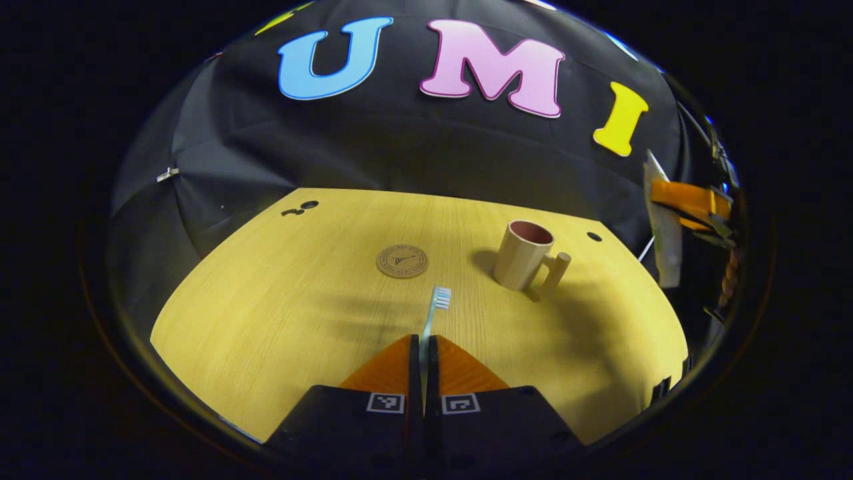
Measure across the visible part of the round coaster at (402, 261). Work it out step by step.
Real size: about 9.4 cm
Edges: (376, 258), (428, 265)
Size in the image = sqrt((428 - 376)^2 + (265 - 258)^2) = 52 px
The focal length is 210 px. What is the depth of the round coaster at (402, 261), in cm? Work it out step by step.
Depth = focal length * real size / size in the image = 210 * 9.4 / 52 = 38.0 cm
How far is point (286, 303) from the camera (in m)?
0.263
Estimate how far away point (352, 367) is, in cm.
20.3
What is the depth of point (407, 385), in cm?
7.1
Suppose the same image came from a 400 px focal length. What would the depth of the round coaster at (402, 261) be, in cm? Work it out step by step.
Depth = focal length * real size / size in the image = 400 * 9.4 / 52 = 72.3 cm
